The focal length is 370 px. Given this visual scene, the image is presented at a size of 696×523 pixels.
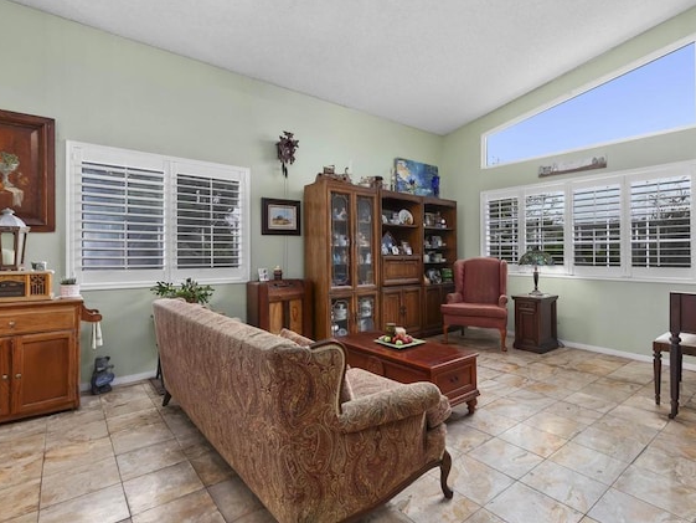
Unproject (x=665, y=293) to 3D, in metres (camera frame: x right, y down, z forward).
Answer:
(3.64, 0.37, 4.11)

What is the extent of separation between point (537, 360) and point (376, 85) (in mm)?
3960

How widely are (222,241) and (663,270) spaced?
506 centimetres

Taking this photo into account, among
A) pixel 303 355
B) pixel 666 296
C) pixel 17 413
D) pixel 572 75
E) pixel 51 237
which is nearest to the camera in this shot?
pixel 303 355

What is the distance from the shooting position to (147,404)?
3.21 m

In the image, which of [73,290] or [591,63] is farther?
[591,63]

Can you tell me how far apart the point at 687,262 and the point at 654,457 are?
2767 millimetres

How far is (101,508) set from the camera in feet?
6.24

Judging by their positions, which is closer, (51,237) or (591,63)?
(51,237)

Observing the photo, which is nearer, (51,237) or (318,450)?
(318,450)

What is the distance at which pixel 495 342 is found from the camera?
5217 mm

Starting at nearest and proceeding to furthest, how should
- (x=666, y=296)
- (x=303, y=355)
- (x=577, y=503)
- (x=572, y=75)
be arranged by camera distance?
(x=303, y=355), (x=577, y=503), (x=666, y=296), (x=572, y=75)

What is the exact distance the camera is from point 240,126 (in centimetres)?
435

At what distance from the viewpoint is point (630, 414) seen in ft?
9.35

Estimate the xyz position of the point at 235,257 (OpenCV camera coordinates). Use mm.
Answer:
(-1315, -42, 4342)

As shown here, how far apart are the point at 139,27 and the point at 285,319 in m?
3.24

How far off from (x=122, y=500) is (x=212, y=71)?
4.03 m

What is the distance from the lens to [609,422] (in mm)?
2718

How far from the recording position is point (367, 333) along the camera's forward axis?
3790 mm

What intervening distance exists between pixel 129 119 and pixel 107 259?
138 centimetres

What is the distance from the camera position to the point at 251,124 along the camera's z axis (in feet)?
14.5

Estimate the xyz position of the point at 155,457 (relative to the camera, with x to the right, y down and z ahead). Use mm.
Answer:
(-1219, 1246, 2375)

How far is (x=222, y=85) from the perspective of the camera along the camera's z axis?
4.22 meters
